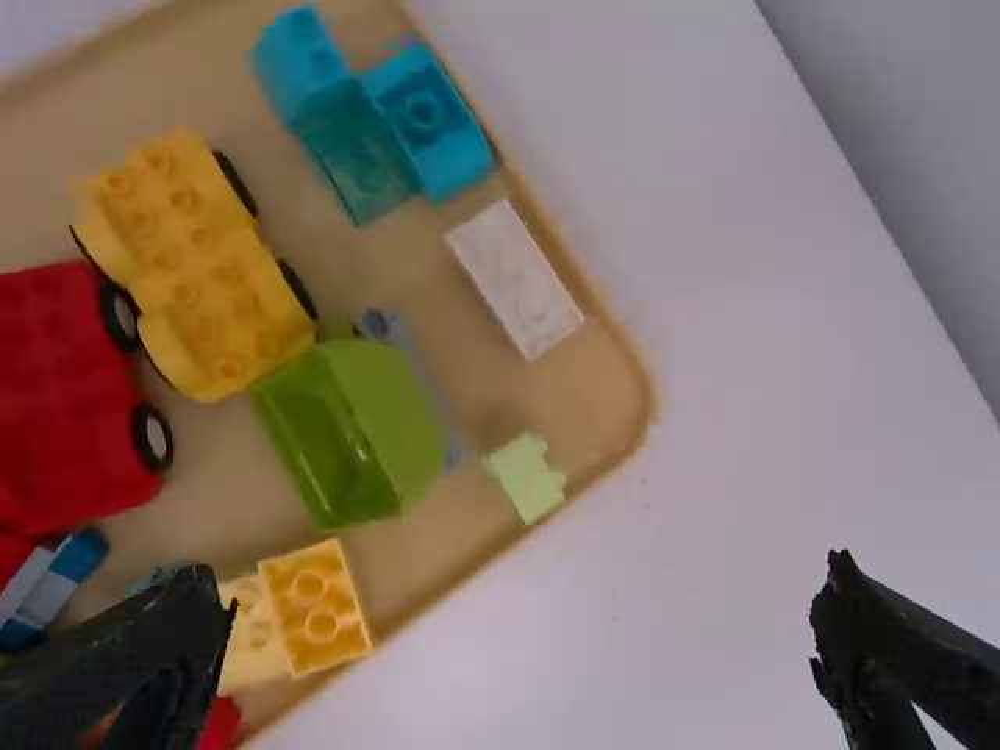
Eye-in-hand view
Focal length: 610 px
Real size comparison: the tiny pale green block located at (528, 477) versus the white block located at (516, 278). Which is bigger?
white block
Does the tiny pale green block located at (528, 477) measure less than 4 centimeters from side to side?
yes
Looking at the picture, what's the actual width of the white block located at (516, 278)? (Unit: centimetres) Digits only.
3.4
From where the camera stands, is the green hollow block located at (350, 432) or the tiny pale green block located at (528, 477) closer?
green hollow block
